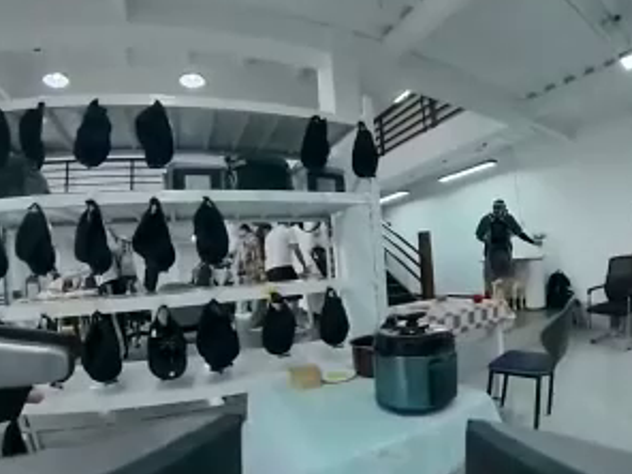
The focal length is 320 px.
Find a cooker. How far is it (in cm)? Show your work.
Location: (417, 370)
Endpoints: (372, 362), (455, 362)
Apparent size = 455 - 372 = 83 px
Real size ~ 23.9 cm
Depth = focal length * real size / apparent size = 320 * 23.9 / 83 = 92.1 cm
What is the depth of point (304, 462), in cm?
66.4
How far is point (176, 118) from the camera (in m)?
1.349
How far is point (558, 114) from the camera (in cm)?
354.4
